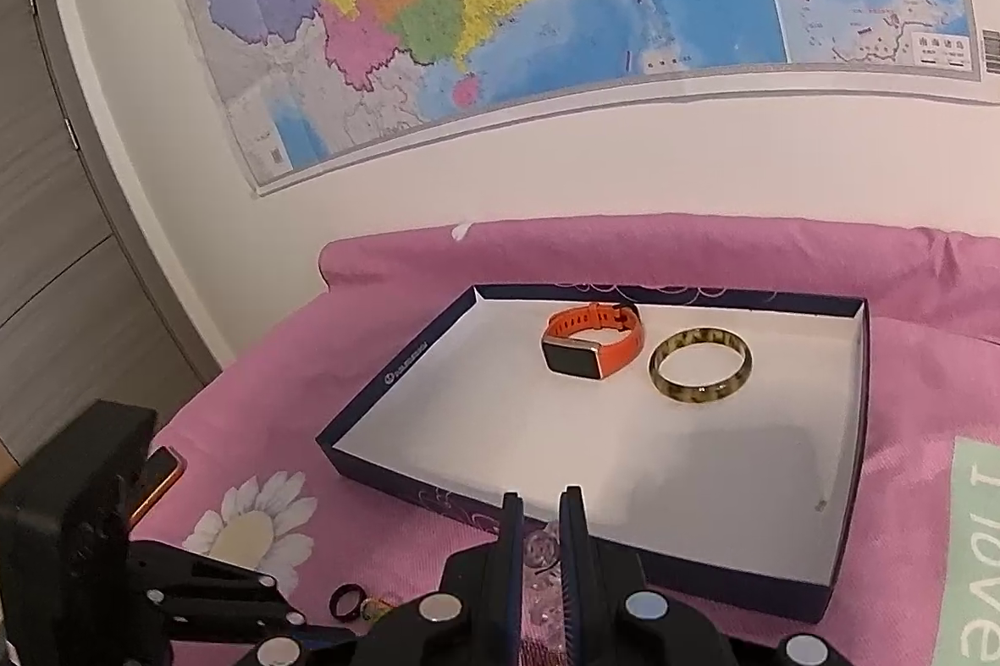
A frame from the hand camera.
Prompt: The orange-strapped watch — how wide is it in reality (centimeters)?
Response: 6.4

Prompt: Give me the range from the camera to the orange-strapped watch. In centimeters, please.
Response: 31.9

